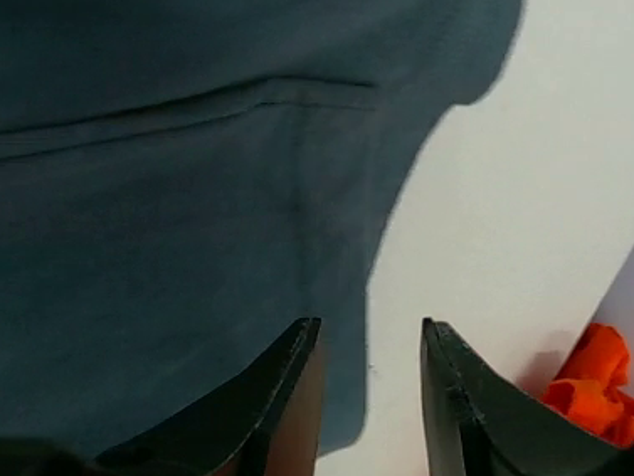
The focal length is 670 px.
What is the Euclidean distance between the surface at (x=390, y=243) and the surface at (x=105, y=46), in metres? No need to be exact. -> 0.12 metres
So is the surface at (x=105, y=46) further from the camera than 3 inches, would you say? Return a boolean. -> true
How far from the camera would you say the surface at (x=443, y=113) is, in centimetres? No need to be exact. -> 18 centimetres
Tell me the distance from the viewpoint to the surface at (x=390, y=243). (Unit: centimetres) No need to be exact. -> 22 centimetres
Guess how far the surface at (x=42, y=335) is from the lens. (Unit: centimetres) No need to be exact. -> 15 centimetres
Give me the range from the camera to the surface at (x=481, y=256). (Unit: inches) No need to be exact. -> 10 inches
